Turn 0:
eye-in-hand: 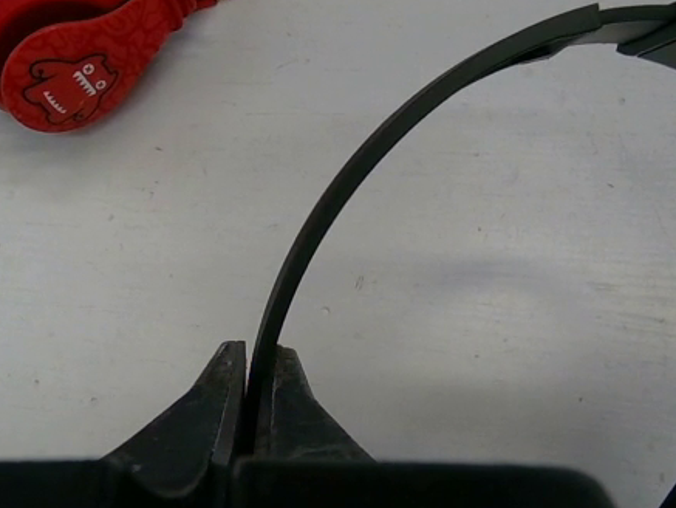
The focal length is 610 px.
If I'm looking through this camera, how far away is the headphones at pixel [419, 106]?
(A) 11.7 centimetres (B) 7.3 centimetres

A

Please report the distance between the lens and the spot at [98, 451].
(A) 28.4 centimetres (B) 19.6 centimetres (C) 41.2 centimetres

A

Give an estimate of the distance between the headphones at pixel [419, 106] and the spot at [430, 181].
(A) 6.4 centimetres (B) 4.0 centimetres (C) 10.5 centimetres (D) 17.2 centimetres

D

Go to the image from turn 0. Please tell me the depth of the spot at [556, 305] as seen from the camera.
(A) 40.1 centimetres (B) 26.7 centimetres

B

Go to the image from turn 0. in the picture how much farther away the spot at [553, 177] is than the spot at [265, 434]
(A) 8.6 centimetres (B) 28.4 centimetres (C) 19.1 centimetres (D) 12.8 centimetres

C

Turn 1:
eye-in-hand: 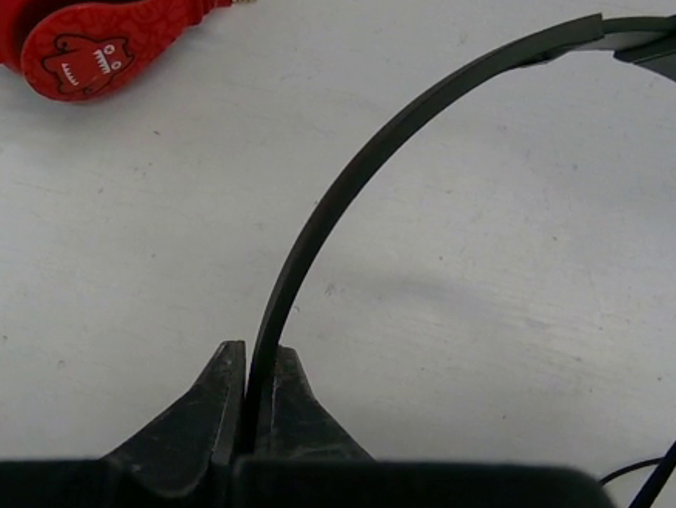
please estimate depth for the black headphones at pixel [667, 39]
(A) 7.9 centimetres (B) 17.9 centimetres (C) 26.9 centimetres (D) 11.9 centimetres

D

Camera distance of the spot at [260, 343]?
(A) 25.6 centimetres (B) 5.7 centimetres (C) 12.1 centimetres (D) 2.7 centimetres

C

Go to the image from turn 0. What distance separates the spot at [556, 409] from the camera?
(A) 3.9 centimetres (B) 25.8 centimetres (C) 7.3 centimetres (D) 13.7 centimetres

B

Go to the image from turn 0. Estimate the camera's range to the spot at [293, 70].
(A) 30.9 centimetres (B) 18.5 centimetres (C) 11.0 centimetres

A

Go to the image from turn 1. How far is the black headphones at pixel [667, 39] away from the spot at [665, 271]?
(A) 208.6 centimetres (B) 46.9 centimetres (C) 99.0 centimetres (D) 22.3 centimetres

D

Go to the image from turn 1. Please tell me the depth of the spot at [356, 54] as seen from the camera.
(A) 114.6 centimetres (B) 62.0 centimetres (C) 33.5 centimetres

C

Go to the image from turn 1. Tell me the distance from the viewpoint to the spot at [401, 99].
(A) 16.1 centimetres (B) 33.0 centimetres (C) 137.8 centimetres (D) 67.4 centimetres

B

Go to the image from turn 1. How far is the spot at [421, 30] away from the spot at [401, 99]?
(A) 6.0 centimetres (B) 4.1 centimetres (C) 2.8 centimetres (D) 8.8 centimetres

B

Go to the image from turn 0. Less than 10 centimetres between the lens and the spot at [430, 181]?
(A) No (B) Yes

A

